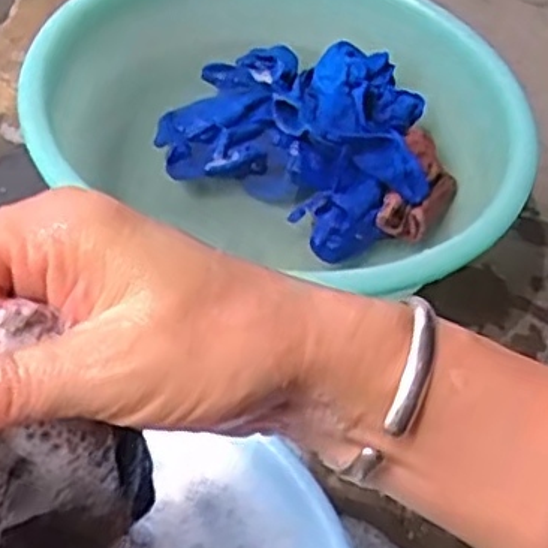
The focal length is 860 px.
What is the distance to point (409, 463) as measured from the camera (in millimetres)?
270

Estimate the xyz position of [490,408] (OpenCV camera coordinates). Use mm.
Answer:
(65, 40, 260)

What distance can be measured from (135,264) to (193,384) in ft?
0.119

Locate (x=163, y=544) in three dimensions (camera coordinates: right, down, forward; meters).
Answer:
(-0.057, 0.139, 0.451)

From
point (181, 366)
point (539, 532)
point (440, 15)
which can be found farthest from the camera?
point (440, 15)

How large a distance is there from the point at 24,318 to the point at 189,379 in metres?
0.046

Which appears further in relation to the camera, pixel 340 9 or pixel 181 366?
pixel 340 9

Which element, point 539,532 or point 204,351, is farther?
point 539,532

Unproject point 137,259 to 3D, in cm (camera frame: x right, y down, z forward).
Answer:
(-3.7, -0.4, 23.6)

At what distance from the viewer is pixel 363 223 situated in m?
0.631

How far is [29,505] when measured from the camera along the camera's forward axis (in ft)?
0.873

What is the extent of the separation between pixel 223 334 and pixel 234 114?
1.525 feet

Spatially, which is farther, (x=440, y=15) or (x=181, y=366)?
(x=440, y=15)

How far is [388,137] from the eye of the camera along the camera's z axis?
25.03 inches

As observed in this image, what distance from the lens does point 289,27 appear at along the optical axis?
2.417ft

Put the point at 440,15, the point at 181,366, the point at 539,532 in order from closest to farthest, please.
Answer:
the point at 181,366
the point at 539,532
the point at 440,15

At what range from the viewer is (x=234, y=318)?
237 mm

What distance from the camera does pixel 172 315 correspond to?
9.11 inches

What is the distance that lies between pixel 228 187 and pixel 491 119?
0.207 m

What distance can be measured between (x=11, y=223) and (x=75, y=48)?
0.443m

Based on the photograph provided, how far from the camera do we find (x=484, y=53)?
2.154 feet

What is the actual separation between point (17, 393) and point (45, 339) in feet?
0.056

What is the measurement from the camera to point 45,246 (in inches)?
9.10
